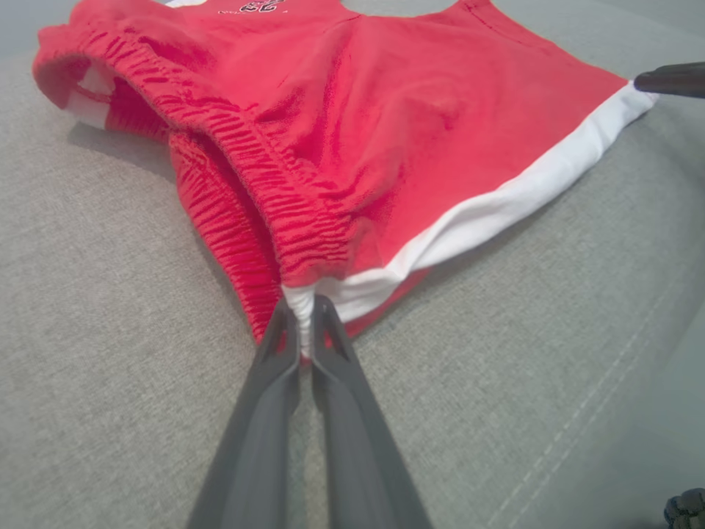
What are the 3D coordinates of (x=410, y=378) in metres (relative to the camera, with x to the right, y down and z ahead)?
(0.019, 0.038, 0.121)

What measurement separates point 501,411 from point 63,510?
13.1cm

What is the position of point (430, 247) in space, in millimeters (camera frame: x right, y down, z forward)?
(28, -6, 135)

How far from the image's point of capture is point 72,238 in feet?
0.419

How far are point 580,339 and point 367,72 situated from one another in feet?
0.514

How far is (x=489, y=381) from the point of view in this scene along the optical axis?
0.416 feet

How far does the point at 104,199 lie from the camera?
14.3 centimetres

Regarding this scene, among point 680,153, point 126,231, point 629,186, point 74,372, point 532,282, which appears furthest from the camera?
point 680,153

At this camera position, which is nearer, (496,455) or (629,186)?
(496,455)

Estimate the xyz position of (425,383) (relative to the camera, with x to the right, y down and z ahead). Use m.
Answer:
(0.024, 0.039, 0.121)

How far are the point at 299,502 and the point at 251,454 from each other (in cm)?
4.7

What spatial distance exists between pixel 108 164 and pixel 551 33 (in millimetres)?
364

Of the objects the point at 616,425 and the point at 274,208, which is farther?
the point at 616,425

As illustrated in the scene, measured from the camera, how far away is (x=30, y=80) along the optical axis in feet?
0.696

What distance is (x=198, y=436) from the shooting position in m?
0.097

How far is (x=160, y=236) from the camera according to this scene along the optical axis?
13.5 centimetres

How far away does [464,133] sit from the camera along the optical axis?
0.598 feet

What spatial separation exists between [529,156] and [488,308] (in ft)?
0.268

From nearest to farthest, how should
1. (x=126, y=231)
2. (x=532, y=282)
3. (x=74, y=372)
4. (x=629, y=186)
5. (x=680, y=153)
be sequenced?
1. (x=74, y=372)
2. (x=126, y=231)
3. (x=532, y=282)
4. (x=629, y=186)
5. (x=680, y=153)

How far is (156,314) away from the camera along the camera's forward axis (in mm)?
116

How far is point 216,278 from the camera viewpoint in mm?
128

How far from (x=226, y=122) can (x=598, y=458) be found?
170mm

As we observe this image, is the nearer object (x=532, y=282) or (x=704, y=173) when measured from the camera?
(x=532, y=282)
